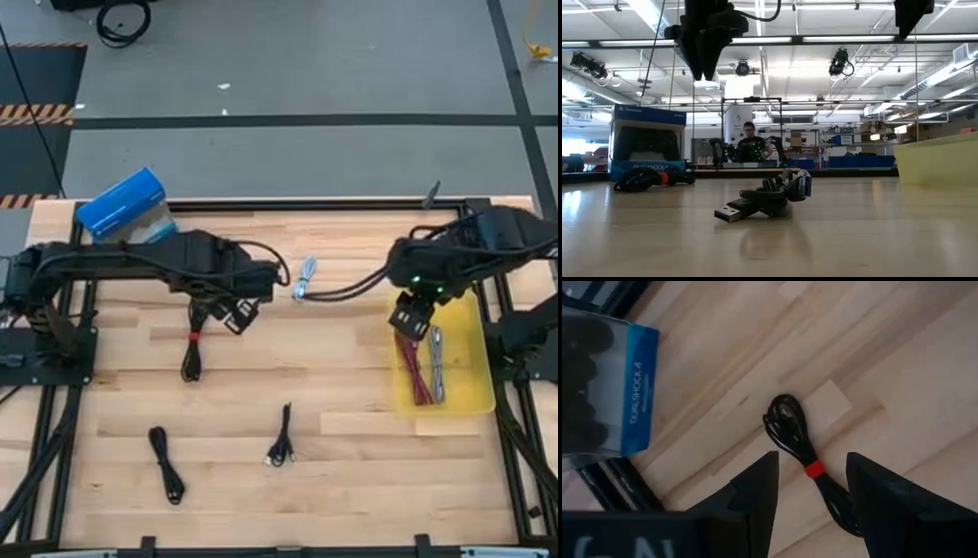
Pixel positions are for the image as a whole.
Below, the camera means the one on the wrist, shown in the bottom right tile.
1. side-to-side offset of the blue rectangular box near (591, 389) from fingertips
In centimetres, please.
24.5 centimetres left
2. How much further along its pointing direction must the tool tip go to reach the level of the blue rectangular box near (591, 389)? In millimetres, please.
185 millimetres
